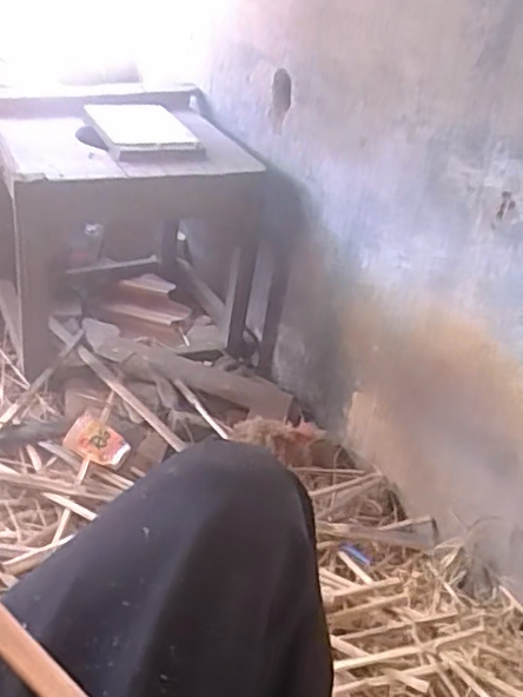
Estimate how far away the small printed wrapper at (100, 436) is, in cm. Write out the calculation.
Edge pixels: (71, 426), (123, 461)
Actual span ≈ 10.3 cm
Span in pixels = sqrt((123 - 71)^2 + (461 - 426)^2) = 63 px
Focal length ≈ 680 px
Distance = focal length * actual span / span in pixels = 680 * 10.3 / 63 = 111.2 cm
